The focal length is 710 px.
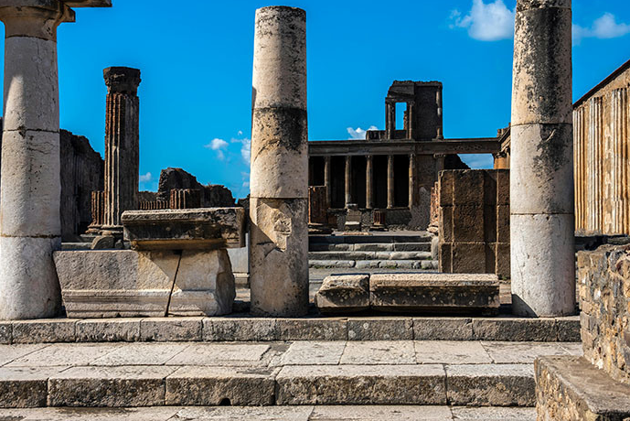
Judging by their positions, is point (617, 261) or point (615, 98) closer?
point (617, 261)

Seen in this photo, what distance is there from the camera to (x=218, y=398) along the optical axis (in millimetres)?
5748

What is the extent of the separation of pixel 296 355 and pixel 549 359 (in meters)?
2.55

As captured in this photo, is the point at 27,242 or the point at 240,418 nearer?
the point at 240,418

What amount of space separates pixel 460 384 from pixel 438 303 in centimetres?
195

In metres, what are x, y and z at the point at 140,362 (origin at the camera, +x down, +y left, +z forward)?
(1.39, 1.59, 6.42)

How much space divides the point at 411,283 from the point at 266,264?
161 cm

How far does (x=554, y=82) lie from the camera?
7497mm

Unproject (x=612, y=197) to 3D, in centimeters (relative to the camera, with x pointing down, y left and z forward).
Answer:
(-37, -834, 1999)

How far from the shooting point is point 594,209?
21.2 meters

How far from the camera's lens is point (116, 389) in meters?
5.79

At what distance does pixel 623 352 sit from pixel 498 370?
184 cm

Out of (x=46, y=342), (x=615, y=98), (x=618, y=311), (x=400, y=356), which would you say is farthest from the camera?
(x=615, y=98)

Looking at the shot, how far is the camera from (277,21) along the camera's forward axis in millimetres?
7856

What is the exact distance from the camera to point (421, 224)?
44.0 m

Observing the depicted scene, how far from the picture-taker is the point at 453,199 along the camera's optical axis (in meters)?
11.6

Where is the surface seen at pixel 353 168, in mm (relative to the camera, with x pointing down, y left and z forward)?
(-2839, -2616, 48173)

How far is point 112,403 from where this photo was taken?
579cm

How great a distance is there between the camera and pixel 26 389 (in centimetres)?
582

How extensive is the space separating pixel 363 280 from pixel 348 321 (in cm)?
57

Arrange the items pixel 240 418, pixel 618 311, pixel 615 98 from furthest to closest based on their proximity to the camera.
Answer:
1. pixel 615 98
2. pixel 240 418
3. pixel 618 311

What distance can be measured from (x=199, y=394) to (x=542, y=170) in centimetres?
426

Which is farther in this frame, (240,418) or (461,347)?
(461,347)
